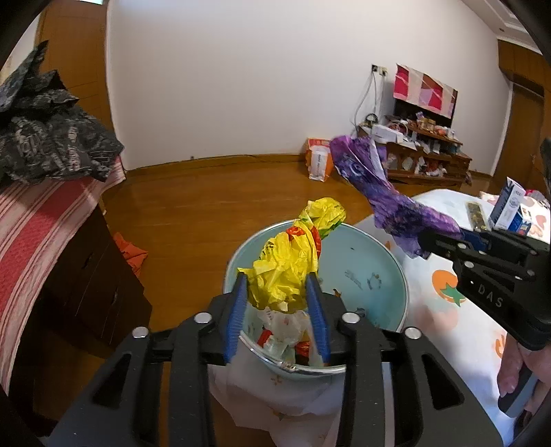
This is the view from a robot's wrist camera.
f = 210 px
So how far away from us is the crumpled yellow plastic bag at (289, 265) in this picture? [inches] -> 4.7 inches.
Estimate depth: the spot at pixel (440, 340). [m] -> 0.145 meters.
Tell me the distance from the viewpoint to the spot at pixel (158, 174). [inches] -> 71.3 inches.
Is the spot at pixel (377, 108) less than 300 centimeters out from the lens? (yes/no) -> Yes.
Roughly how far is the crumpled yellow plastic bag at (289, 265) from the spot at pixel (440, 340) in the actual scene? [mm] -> 193 millimeters.
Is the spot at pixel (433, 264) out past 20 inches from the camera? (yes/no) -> No.
